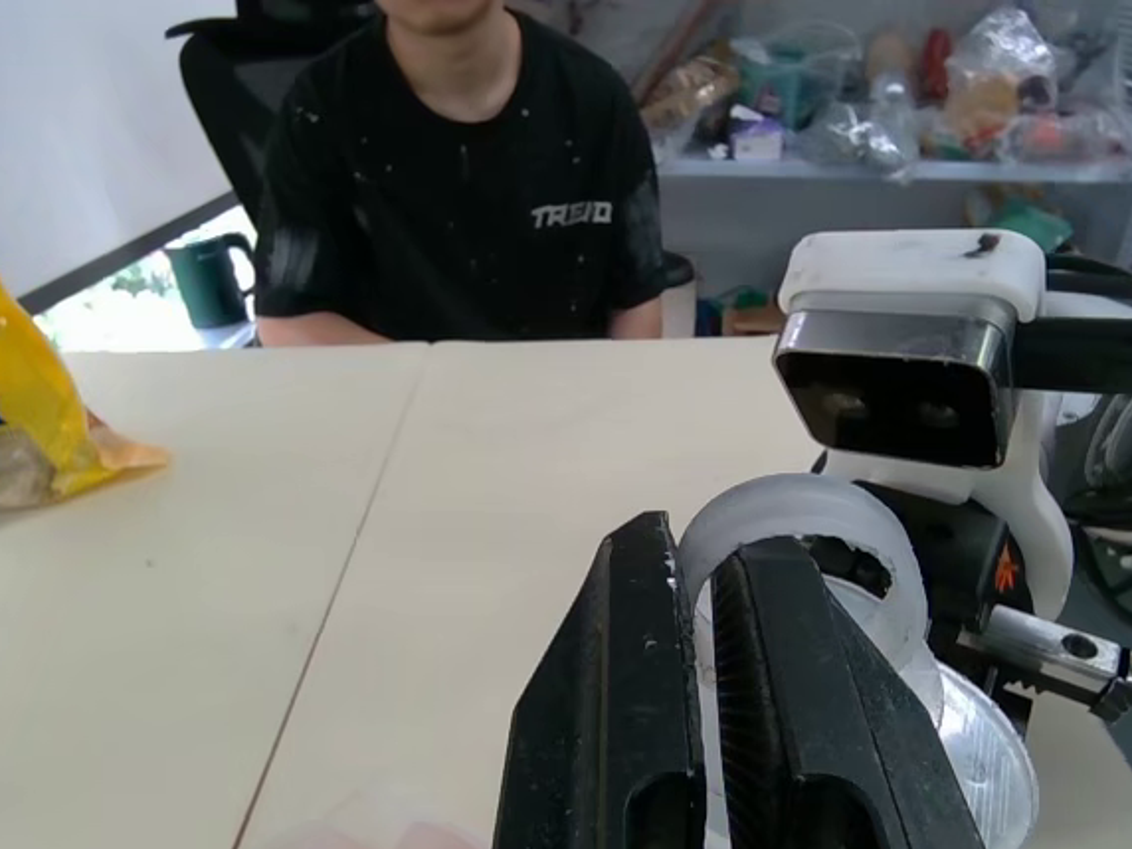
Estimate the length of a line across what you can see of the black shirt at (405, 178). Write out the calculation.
Actual size ≈ 43.6 cm
Edges: (266, 178), (654, 178)
Size in pixels = 654 - 266 = 388 px
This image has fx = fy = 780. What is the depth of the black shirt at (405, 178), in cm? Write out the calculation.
Depth = focal length · actual size / size in pixels = 780 · 43.6 / 388 = 87.6 cm
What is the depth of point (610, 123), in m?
0.875
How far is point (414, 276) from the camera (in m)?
0.890
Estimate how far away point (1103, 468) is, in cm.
27.6
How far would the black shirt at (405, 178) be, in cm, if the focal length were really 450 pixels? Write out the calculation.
Depth = focal length · actual size / size in pixels = 450 · 43.6 / 388 = 50.6 cm
